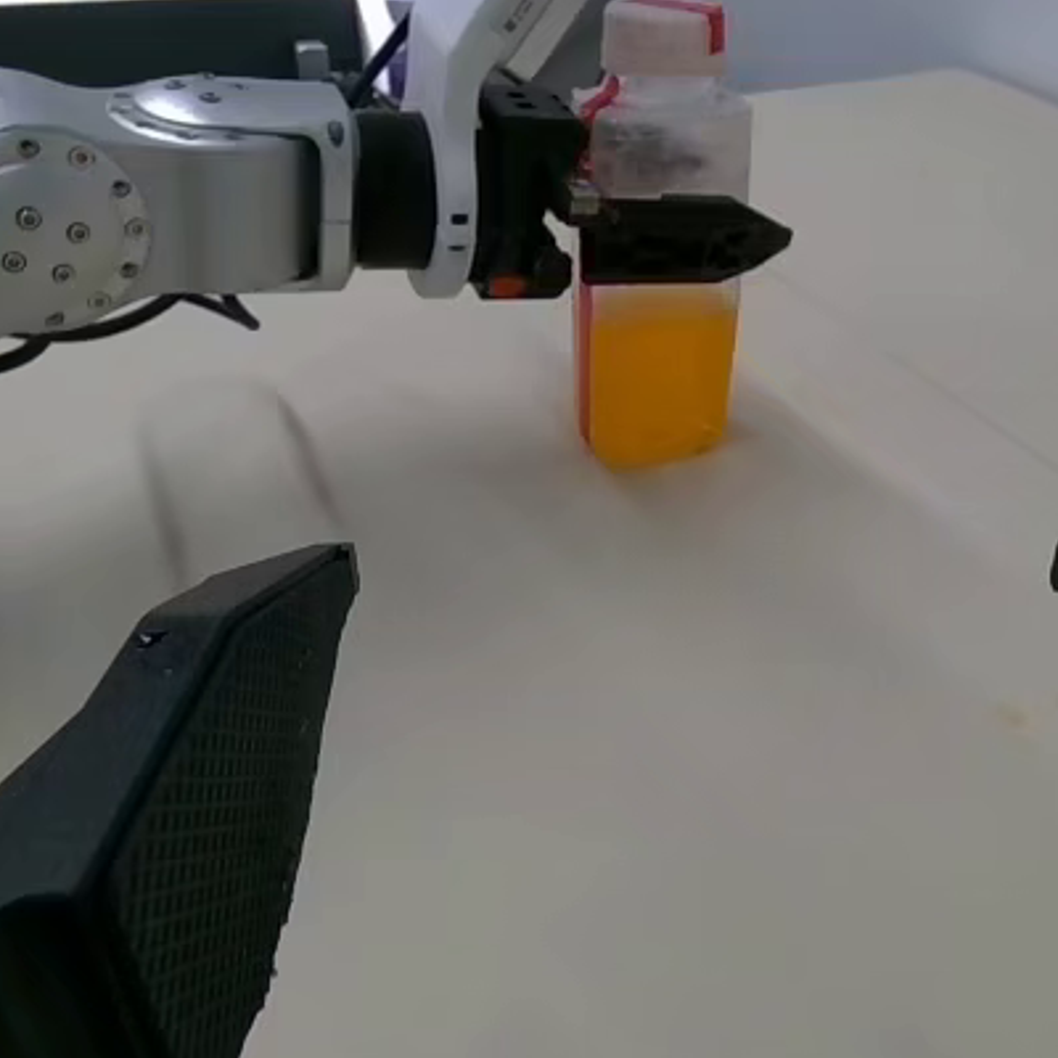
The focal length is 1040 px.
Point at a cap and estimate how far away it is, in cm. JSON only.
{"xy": [659, 35], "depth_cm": 31.9}
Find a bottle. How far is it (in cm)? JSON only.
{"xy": [673, 133], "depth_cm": 32.6}
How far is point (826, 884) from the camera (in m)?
0.256
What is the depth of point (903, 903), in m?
0.250
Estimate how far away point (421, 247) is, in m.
0.323
